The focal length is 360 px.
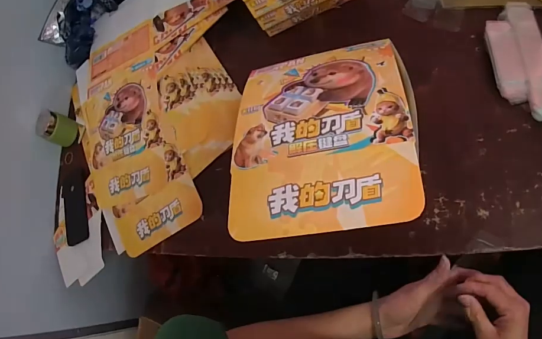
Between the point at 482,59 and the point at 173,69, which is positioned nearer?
the point at 482,59

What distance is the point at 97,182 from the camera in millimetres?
703

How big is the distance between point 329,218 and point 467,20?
16.75 inches

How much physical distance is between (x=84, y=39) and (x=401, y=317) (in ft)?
2.694

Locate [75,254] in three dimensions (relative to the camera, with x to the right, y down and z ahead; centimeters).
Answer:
(-43.6, 18.0, 70.5)

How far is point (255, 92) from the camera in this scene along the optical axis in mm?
466

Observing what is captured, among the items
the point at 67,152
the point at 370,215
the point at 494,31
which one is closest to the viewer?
the point at 370,215

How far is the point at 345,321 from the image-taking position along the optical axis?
40.8cm

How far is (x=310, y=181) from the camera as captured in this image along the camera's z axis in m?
0.358

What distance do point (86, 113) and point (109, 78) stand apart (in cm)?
9.4

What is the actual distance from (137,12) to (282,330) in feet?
2.305

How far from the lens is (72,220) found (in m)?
0.722

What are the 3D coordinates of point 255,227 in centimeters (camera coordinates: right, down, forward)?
(-1.5, 5.8, 35.7)

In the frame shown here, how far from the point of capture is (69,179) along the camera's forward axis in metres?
0.761

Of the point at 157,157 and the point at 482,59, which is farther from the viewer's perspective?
the point at 157,157

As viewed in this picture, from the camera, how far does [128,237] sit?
652 mm

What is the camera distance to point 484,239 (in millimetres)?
430

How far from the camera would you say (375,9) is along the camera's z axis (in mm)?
562

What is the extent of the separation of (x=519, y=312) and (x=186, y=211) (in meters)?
0.525

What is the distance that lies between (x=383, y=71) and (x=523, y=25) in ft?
0.935

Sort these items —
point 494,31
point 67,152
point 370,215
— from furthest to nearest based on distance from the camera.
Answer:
point 67,152 → point 494,31 → point 370,215

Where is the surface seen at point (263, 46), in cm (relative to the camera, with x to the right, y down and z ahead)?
(-1.7, -23.3, 66.4)

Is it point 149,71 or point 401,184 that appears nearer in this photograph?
point 401,184
